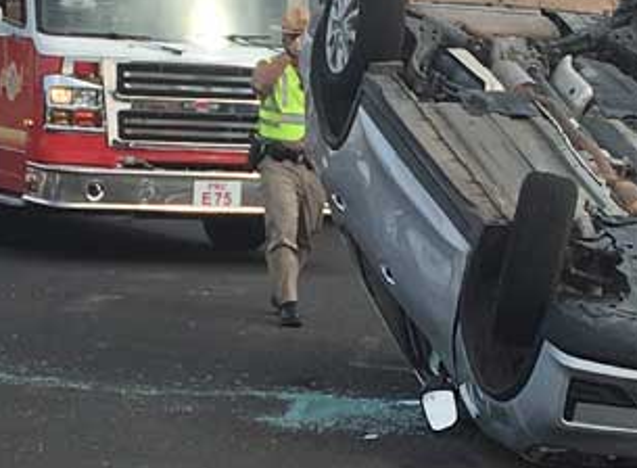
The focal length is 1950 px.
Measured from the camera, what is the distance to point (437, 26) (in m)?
9.06

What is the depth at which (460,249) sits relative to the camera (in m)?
7.43

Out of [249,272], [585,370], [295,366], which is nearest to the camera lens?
[585,370]

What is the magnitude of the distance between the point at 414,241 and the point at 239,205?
21.2ft

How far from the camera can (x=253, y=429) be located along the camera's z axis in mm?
8067

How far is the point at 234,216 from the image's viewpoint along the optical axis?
14328 millimetres

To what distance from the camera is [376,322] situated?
38.1ft

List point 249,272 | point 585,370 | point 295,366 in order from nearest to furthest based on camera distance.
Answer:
point 585,370 < point 295,366 < point 249,272

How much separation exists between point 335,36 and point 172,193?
5303mm

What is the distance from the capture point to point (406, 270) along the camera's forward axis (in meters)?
7.93

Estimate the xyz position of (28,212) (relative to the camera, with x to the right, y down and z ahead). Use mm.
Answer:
(-2235, -169, 15020)

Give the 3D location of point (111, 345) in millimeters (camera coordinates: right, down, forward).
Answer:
(-1093, 591, 10309)

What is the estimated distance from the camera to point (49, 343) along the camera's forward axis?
10.3 m

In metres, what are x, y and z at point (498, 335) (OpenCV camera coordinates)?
(0.65, 0.37, 7.09)

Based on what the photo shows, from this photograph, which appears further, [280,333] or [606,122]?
[280,333]

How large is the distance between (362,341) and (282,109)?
60.8 inches

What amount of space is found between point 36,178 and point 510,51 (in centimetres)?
573

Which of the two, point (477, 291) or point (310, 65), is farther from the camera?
point (310, 65)

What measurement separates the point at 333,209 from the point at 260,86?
100 inches

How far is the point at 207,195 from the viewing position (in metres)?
14.2

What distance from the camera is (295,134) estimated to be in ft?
37.4

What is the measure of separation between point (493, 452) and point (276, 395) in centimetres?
149
